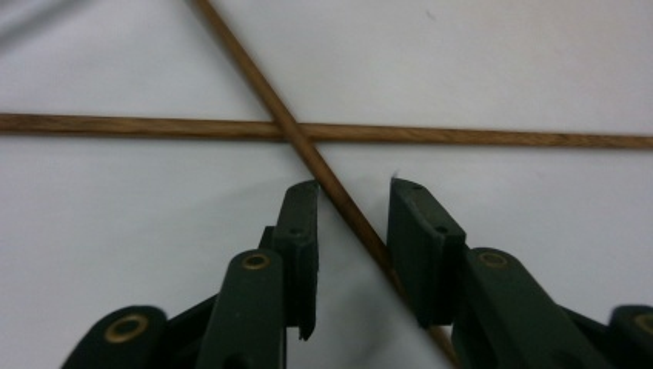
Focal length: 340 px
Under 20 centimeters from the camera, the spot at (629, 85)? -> Yep.
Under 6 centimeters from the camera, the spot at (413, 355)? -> Nope.
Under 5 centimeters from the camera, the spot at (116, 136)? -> Nope.
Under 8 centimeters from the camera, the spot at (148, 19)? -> Nope.
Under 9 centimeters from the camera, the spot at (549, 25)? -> Nope.
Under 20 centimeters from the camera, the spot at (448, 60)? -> Yep.
